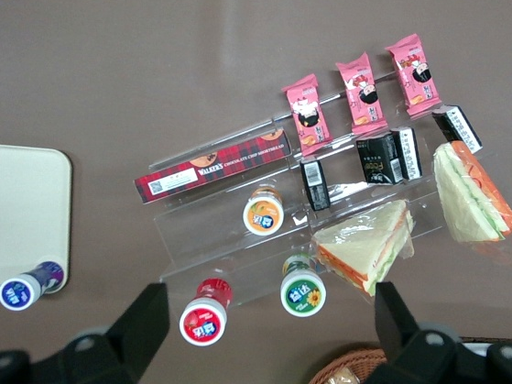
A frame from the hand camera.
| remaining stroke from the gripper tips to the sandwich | 264 mm |
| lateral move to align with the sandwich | Right 92 mm |
